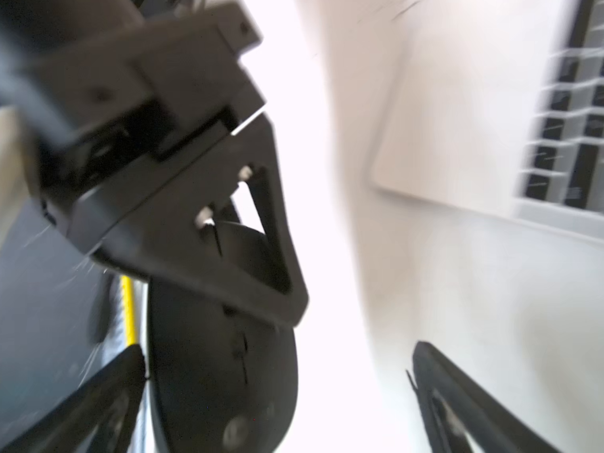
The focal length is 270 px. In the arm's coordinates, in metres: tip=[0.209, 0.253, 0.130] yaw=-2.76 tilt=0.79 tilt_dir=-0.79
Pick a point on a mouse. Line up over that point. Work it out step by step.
Mouse: pixel (217, 368)
Going straight down, the gripper lands at: (291, 351)
Offset right in the image: about -0.020 m
Offset up in the image: about -0.003 m
Image right, in the arm's axes = (cos(yaw), sin(yaw)) = (cos(-2.76), sin(-2.76)) = (-0.928, -0.372)
Image up, in the arm's axes = (-sin(yaw), cos(yaw)) = (0.372, -0.928)
Move = offset right * image right + offset up * image up = -0.020 * (-0.928, -0.372) + (-0.003) * (0.372, -0.928) = (0.017, 0.010) m
New position = tip + move = (0.209, 0.253) + (0.017, 0.010) = (0.226, 0.263) m
Distance to move = sqrt(0.017^2 + 0.010^2) = 0.01972 m
Already lined up (within 0.02 m)? 0.01972 < 0.02, so yes
